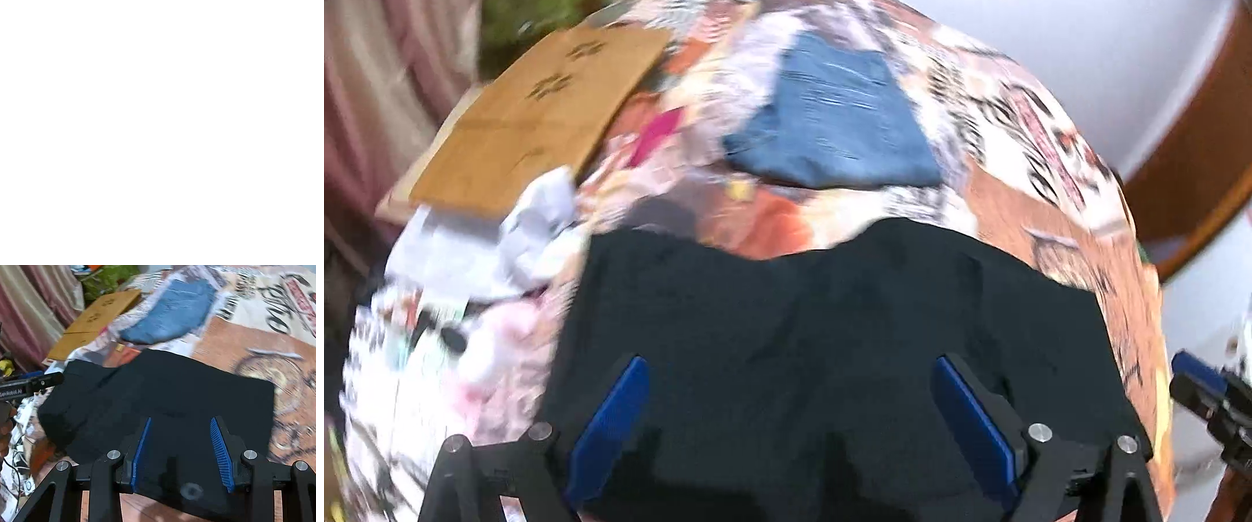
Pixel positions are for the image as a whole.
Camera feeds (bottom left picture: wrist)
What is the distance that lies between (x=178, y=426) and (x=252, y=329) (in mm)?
274

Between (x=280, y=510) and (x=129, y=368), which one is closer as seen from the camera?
(x=280, y=510)

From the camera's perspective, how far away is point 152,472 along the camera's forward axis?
0.19 meters

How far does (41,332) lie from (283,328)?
175.1 centimetres

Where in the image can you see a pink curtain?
(9, 269)

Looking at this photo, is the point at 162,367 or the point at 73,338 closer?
the point at 162,367

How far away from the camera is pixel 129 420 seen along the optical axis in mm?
250

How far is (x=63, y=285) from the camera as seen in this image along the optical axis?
4.334 ft

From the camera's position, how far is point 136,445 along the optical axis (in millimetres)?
89

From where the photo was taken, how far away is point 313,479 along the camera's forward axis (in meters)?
0.05

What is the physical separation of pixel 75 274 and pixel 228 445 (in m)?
1.95

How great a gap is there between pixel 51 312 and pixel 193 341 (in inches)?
63.86

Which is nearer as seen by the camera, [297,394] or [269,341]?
[297,394]

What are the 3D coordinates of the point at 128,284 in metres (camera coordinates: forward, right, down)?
(0.973, -0.210, -0.694)

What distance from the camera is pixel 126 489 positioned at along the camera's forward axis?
6.7 cm

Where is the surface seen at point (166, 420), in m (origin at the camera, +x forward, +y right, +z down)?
(0.232, 0.010, 0.036)

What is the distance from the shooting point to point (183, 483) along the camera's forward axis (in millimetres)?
172

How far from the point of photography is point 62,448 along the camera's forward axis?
0.867 ft

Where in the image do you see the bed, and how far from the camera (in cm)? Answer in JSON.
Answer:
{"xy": [174, 312], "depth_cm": 48.7}
